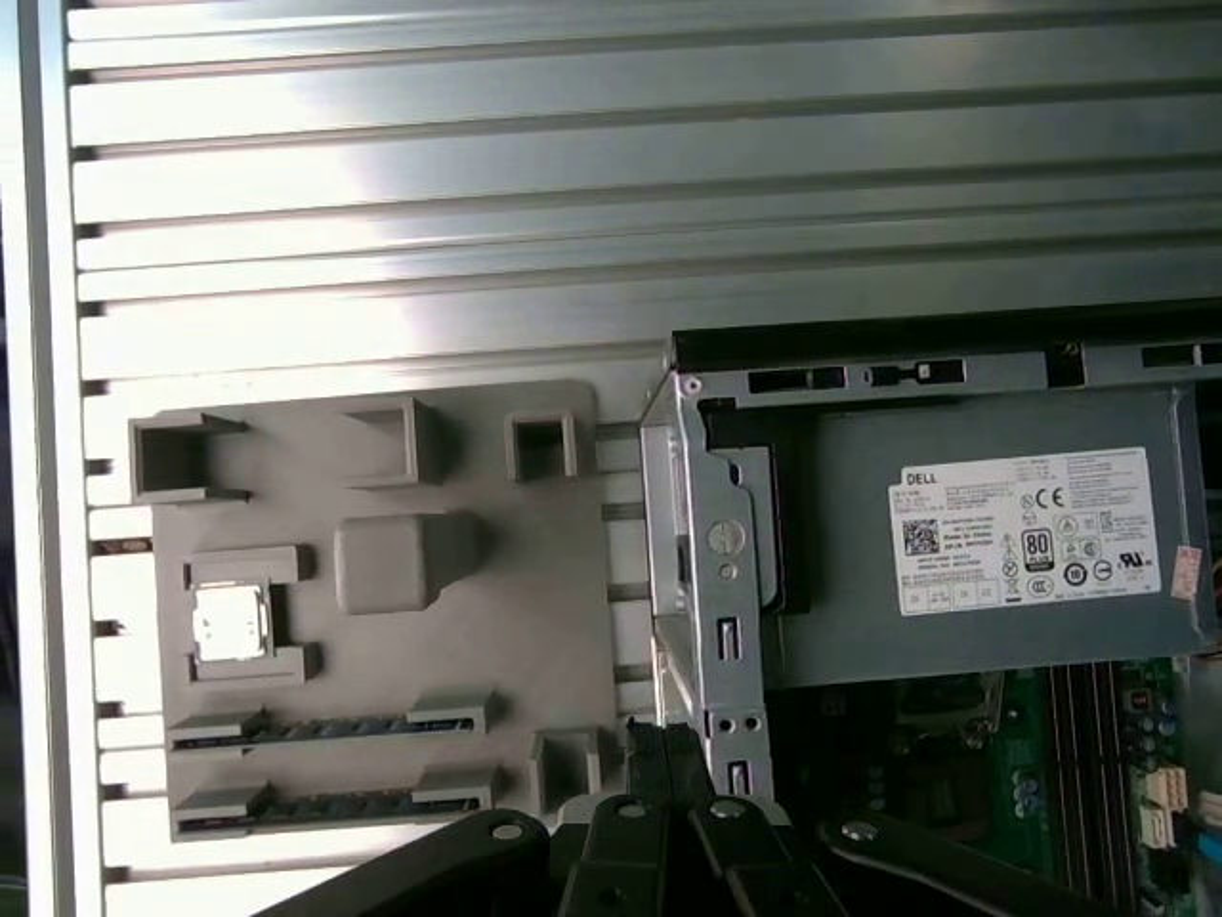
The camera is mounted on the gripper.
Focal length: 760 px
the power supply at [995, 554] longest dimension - 120 mm
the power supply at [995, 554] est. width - 79 mm
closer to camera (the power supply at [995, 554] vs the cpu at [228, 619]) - The power supply
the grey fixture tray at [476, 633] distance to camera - 366 mm
